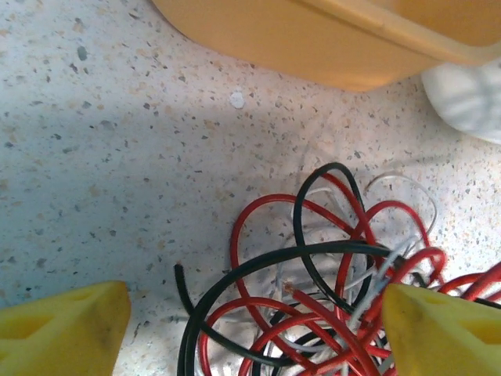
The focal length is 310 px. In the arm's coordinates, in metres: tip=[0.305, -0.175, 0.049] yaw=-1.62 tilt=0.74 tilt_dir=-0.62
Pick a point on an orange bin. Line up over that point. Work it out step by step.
Orange bin: at (350, 45)
Going straight down, the gripper lands at: (226, 286)
Gap right in the image: about 0.030 m
Gap up in the image: about 0.085 m
Image right, in the arm's axes = (cos(yaw), sin(yaw)) = (cos(-1.62), sin(-1.62)) = (-0.049, -0.999)
Image up, in the arm's axes = (-sin(yaw), cos(yaw)) = (0.999, -0.049)
Move = gap right * image right + gap up * image up = 0.030 * (-0.049, -0.999) + 0.085 * (0.999, -0.049) = (0.083, -0.034) m
Target = tip + move = (0.305, -0.175) + (0.083, -0.034) = (0.388, -0.209) m
Length of the move = sqrt(0.083^2 + (-0.034)^2) = 0.090 m
Lined up before the move (within 0.02 m)? 0.090 >= 0.02, so no
